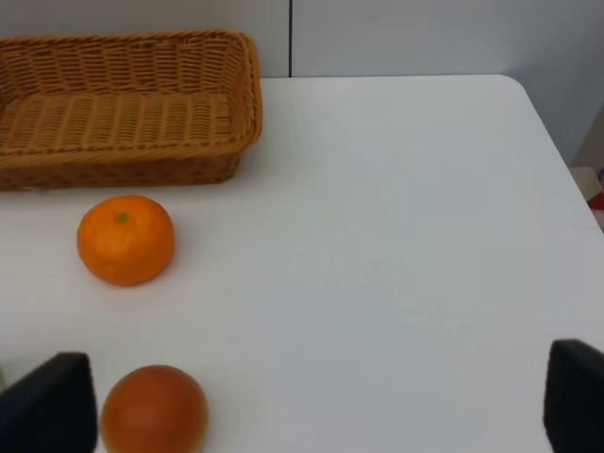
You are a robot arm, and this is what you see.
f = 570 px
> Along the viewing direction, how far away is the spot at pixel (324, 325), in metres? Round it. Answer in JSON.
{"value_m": 0.44}
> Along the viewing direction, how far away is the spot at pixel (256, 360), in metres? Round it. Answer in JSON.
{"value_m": 0.42}
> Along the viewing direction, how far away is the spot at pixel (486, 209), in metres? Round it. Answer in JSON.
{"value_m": 0.53}
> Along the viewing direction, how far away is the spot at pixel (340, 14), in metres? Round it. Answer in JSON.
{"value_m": 0.60}
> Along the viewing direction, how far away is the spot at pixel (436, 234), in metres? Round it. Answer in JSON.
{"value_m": 0.50}
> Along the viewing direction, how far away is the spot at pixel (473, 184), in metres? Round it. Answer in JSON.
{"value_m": 0.55}
